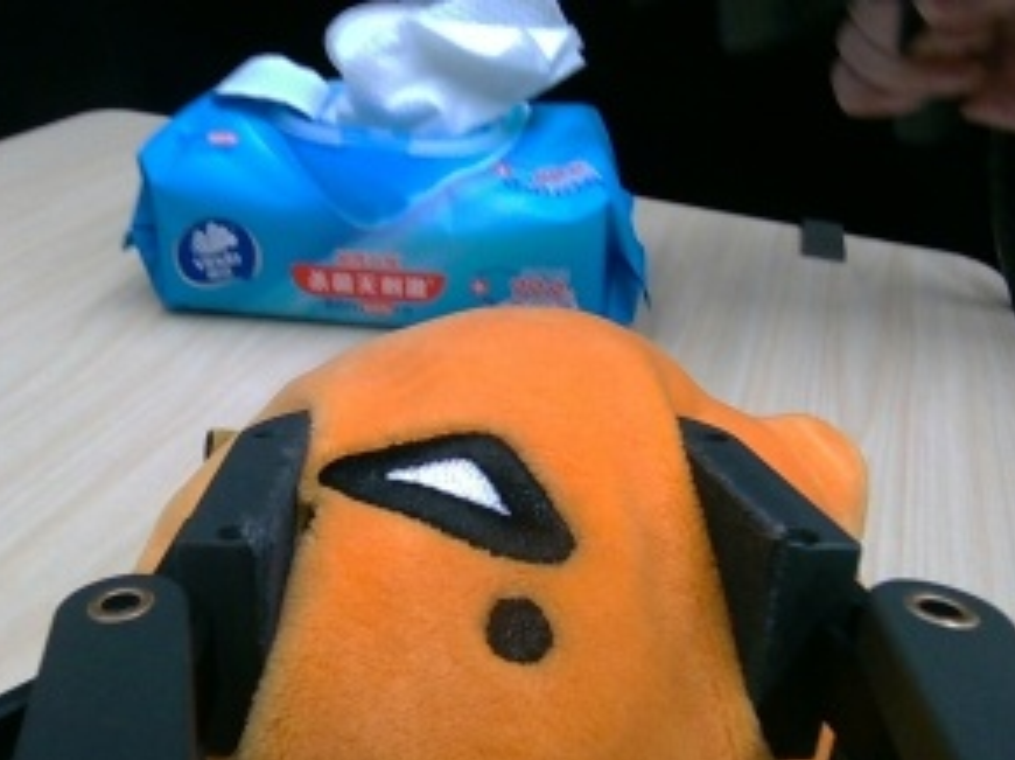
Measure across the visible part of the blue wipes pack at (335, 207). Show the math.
Actual span ≈ 19.5 cm
Endpoints: (139, 200), (632, 220)
Apparent span = √((632 − 139)² + (220 − 200)²) = 493 px
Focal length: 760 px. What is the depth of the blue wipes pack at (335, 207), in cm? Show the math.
Distance from the camera = focal length × actual span ÷ apparent span = 760 × 19.5 ÷ 493 = 30.1 cm
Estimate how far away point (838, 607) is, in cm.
7.1
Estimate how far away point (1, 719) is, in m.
0.065
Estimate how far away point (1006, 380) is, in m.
0.299
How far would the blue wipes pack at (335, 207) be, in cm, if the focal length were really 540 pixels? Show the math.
Distance from the camera = focal length × actual span ÷ apparent span = 540 × 19.5 ÷ 493 = 21.4 cm
